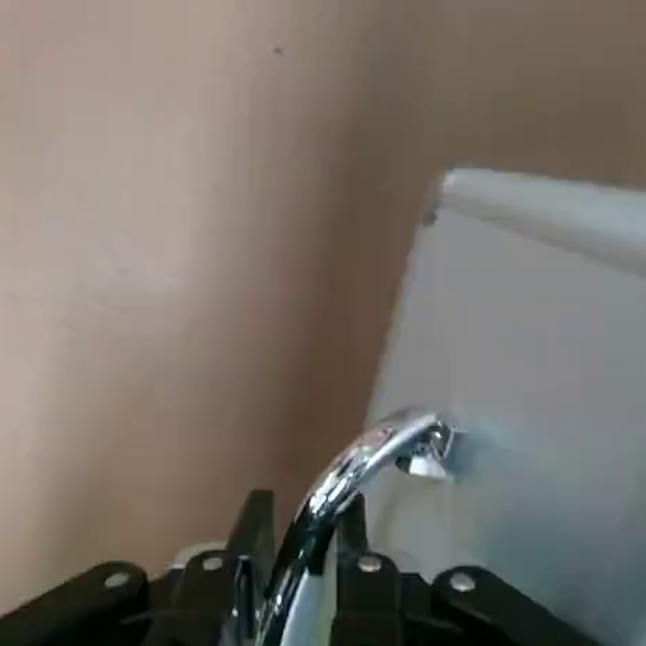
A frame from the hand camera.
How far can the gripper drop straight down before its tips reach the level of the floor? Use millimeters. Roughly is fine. 217 mm.
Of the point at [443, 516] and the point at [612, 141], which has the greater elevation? The point at [443, 516].
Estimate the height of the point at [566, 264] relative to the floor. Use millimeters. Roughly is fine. 196 mm.
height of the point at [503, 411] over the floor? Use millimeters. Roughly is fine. 195 mm.
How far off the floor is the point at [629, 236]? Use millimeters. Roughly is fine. 213 mm.
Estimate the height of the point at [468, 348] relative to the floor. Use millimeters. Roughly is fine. 166 mm.
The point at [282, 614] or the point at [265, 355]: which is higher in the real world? The point at [282, 614].
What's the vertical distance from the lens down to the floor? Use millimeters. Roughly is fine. 350 mm.
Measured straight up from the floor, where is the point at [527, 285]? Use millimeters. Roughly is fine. 184 mm.
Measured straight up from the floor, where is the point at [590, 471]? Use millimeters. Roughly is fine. 231 mm.
